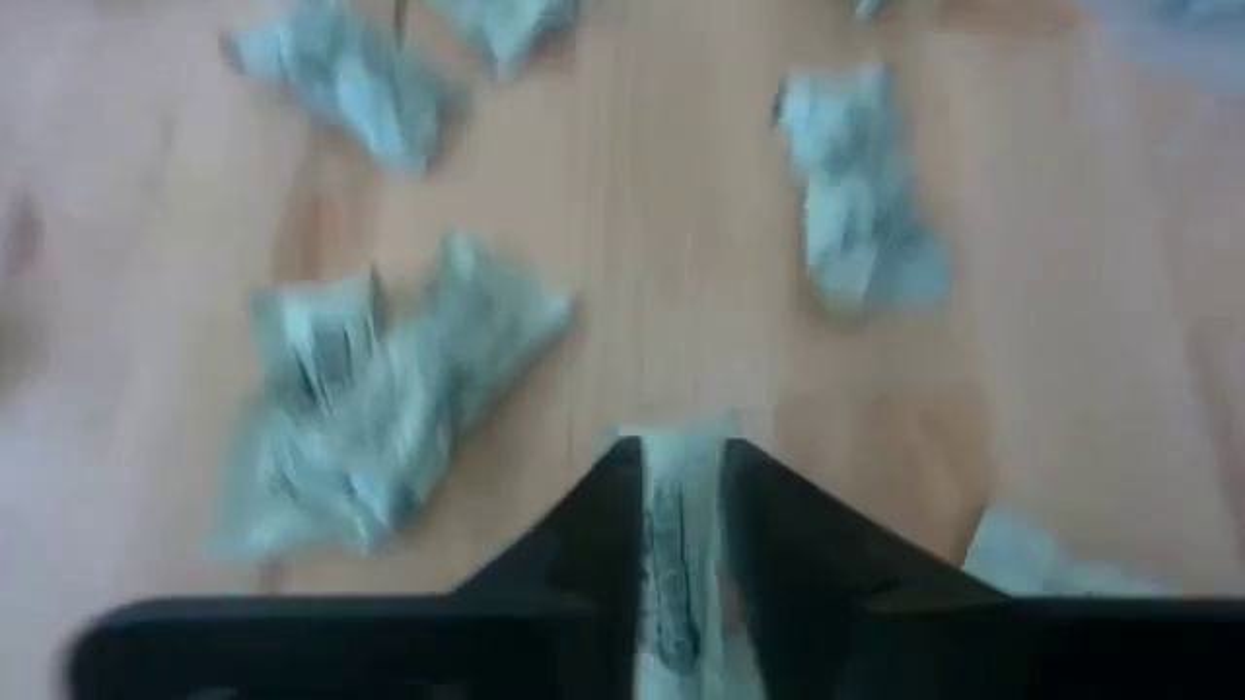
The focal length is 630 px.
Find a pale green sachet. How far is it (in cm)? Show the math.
Pixel: (347, 434)
Opposite edges: (220, 553), (473, 240)
Apparent size = √((473 - 220)² + (553 - 240)²) = 402 px
Real size ≈ 7.8 cm
Distance from the camera = focal length × real size / apparent size = 630 × 7.8 / 402 = 12.2 cm
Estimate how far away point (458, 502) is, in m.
0.12
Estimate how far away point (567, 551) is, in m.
0.07
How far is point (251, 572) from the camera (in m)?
0.12
